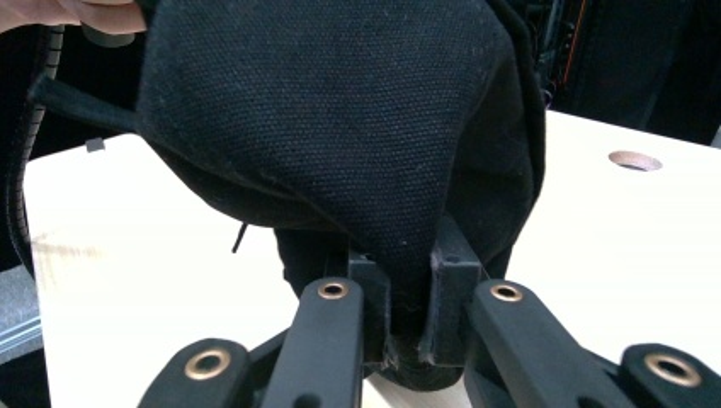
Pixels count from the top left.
- Tell me how far into the scene the point at (189, 140) sits, measured from the camera. I need it in mm.
- Roughly 75 millimetres from the viewpoint.
- Tell me how far into the scene the point at (487, 235) sits, measured from the camera. I need it in mm.
- Roughly 126 millimetres from the viewpoint.
- Tell me how far into the scene the point at (48, 235) sits, measured from the camera. I need it in mm.
- Roughly 356 millimetres from the viewpoint.
- Tell me how far into the scene the point at (492, 301) sits, measured from the camera. I need it in mm.
- Roughly 67 millimetres from the viewpoint.
- Tell me how far into the scene the point at (272, 56) sits, measured from the camera. I need it in mm.
- Roughly 73 millimetres from the viewpoint.
- Tell me how far into the scene the point at (28, 213) sits, measured from the camera. I need it in mm.
- Roughly 393 millimetres from the viewpoint.
- i need the depth for the point at (613, 260)
I need it in mm.
- Estimated at 264 millimetres.
